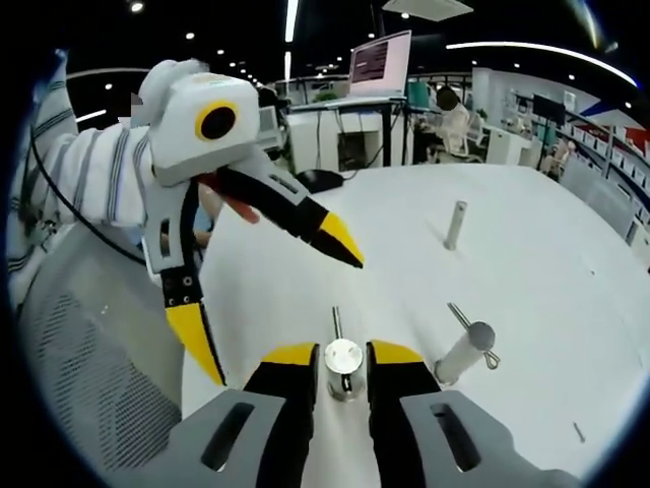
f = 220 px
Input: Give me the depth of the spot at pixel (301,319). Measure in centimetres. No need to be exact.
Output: 18 centimetres
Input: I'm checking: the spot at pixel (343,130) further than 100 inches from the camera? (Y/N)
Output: N
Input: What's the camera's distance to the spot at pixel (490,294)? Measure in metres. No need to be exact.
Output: 0.18 metres
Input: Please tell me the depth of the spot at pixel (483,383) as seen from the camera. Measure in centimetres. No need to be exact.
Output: 11 centimetres
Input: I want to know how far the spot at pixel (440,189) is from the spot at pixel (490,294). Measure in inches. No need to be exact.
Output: 11 inches
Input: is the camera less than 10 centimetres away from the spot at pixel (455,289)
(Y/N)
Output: N
